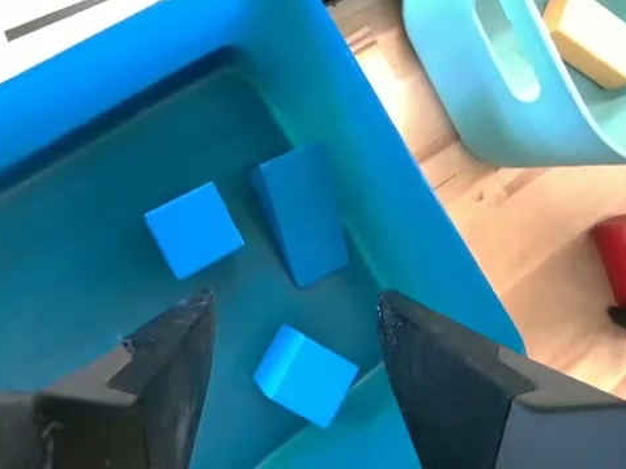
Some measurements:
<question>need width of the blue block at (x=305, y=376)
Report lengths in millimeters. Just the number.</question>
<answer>38</answer>
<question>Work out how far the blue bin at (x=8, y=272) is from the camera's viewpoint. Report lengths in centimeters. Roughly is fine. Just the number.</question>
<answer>18</answer>
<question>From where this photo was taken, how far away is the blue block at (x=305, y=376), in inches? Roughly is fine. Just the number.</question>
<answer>7</answer>
